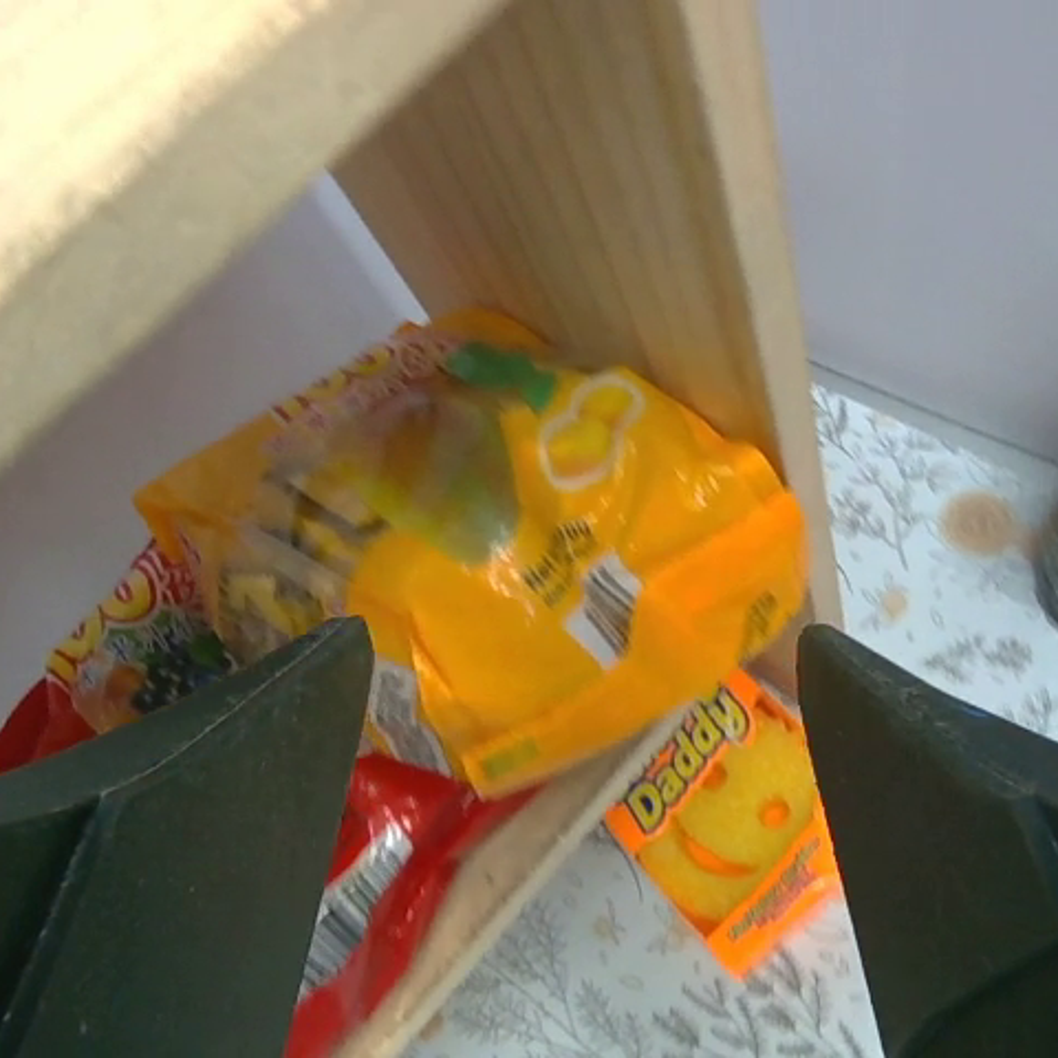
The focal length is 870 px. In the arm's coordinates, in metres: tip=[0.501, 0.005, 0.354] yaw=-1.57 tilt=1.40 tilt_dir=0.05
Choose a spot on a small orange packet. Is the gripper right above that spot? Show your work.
Small orange packet: at (721, 821)
Where the gripper would land: (747, 883)
Offset right in the image ≈ -0.010 m
Offset up in the image ≈ 0.029 m
Image right, in the arm's axes = (cos(yaw), sin(yaw)) = (cos(-1.57), sin(-1.57)) = (0.001, -1.000)
Image up, in the arm's axes = (-sin(yaw), cos(yaw)) = (1.000, 0.001)
Move = offset right × image right + offset up × image up = -0.010 × (0.001, -1.000) + 0.029 × (1.000, 0.001) = (0.029, 0.010) m
Goal = tip + move = (0.501, 0.005) + (0.029, 0.010) = (0.530, 0.015) m
Length of the move = √(0.029² + 0.010²) = 0.031 m
Lined up (within 0.02 m)? 0.031 ≥ 0.02, so no
